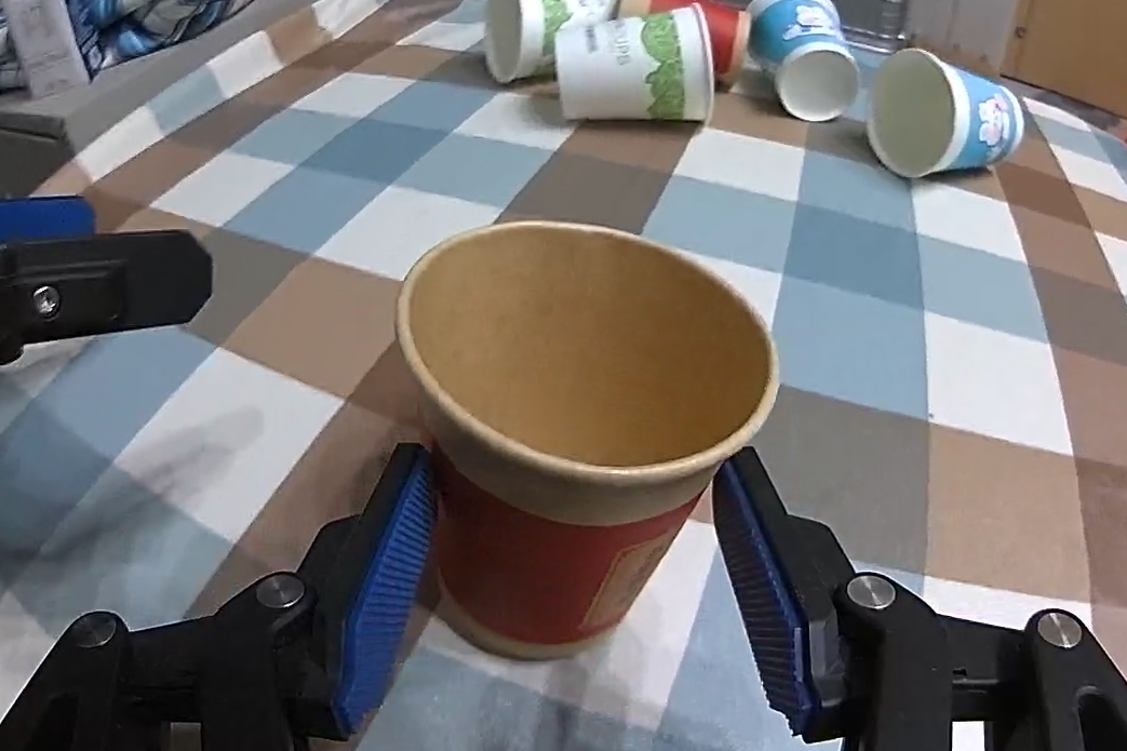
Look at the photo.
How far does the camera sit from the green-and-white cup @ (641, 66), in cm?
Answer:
33.7
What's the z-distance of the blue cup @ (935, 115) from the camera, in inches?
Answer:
12.2
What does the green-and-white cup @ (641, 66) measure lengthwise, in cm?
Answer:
8.2
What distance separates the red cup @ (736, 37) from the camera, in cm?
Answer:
39.1
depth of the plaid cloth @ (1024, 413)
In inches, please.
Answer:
8.2
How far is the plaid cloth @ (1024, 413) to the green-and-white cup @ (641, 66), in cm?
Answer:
24.9
